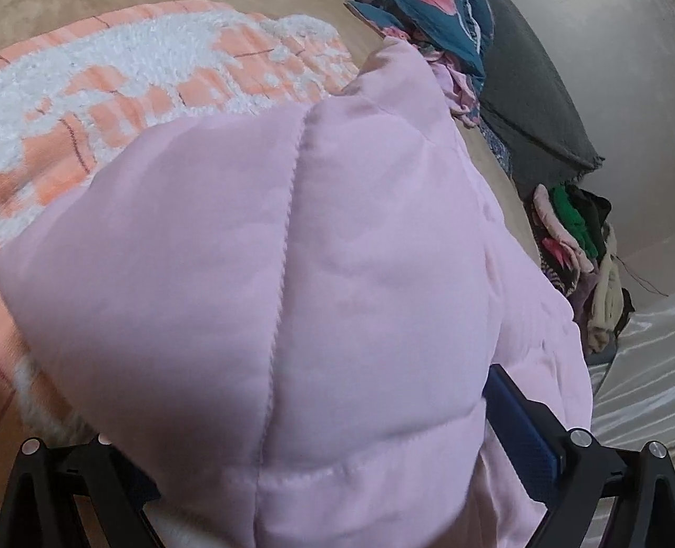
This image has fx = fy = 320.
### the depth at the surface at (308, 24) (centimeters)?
30 centimeters

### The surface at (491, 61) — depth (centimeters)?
128 centimeters

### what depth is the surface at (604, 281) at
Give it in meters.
1.31 meters

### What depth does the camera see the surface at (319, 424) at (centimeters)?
6 centimeters

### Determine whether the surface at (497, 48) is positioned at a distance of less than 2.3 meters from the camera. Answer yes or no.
yes

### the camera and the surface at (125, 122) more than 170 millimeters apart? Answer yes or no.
no

